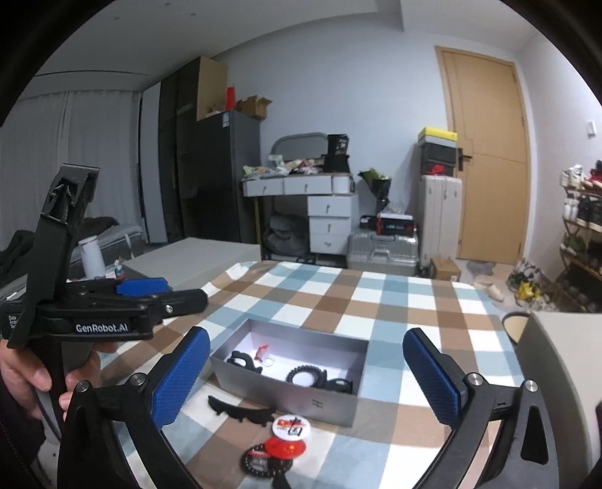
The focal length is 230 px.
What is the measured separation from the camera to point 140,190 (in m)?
2.484

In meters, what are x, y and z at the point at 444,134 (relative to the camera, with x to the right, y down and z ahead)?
(0.979, -0.914, 1.270)

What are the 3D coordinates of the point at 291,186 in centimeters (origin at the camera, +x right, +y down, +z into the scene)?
(-12.4, -58.5, 175.5)

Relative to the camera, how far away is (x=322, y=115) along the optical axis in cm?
188.8

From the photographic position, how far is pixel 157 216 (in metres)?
2.567

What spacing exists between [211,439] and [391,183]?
211.8 centimetres

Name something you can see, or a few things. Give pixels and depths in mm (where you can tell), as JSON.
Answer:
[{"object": "white badge", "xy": [290, 426], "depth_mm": 212}, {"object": "long black hair clip", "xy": [240, 410], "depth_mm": 228}, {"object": "red badge", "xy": [283, 448], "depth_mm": 177}, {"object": "black spiral hair tie", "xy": [305, 375]}, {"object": "black bead bracelet", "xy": [263, 463]}, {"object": "silver box", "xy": [293, 395], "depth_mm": 220}]

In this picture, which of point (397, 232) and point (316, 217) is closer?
point (397, 232)

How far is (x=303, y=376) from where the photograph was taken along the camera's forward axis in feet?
0.975

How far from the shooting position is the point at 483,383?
0.057 meters

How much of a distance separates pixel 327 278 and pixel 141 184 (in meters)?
3.175

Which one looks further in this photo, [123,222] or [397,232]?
[123,222]

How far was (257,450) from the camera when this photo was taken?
0.179 metres

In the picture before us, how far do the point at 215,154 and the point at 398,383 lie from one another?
7.318 feet

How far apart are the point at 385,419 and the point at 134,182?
3646 mm

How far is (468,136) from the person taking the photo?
4.802 feet

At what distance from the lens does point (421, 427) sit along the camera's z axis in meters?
0.196
